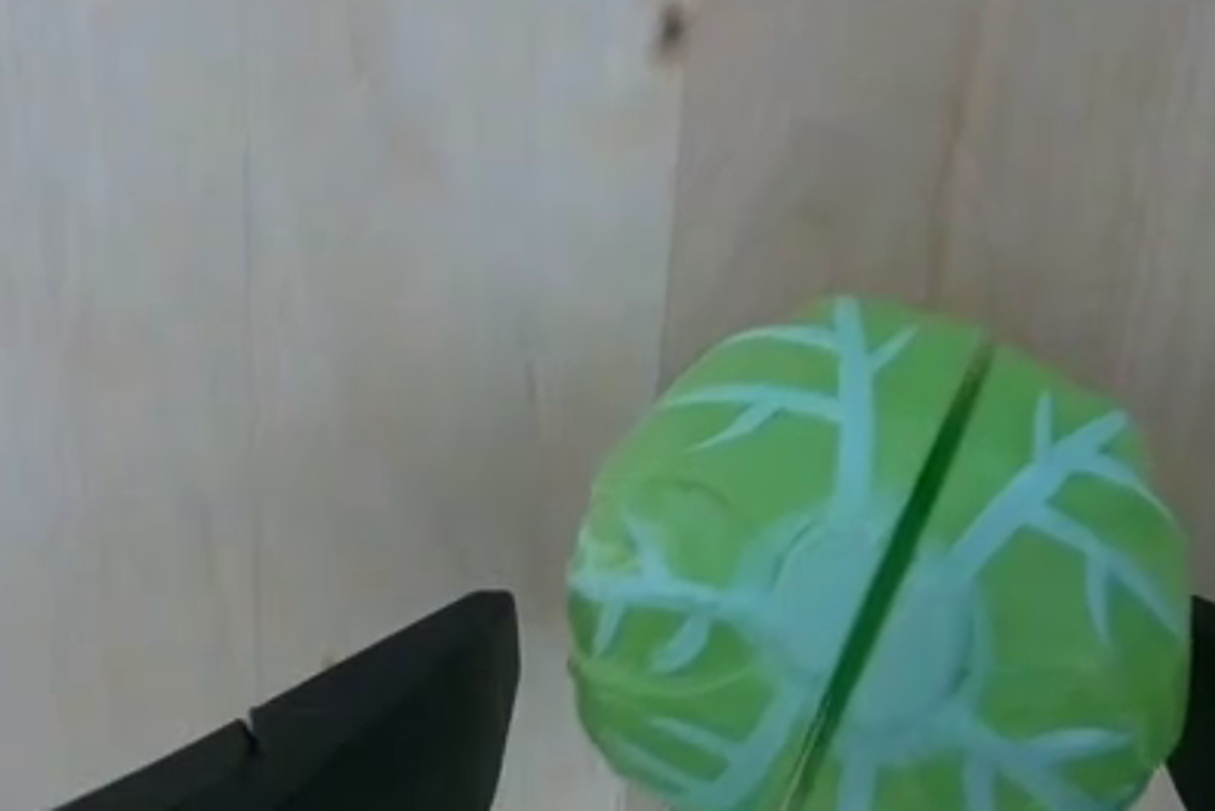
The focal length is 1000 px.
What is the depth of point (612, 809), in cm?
11.1
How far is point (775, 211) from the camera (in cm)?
9.4
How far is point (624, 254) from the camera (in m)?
0.096
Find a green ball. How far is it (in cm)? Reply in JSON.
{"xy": [880, 562], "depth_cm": 6.5}
